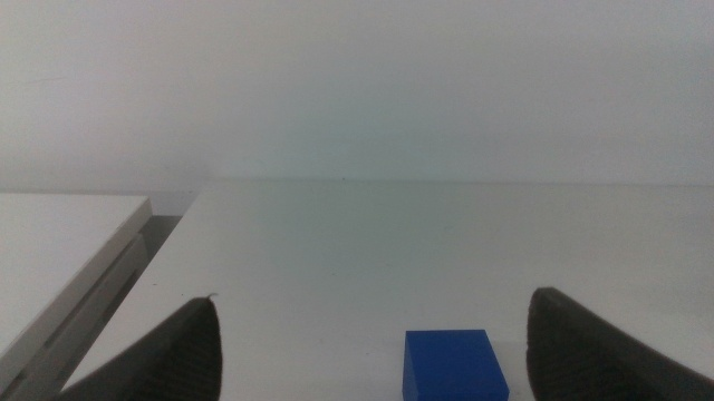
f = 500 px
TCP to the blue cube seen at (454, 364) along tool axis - 14 cm
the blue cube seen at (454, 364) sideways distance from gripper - Right 5 cm
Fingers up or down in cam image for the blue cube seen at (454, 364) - Down
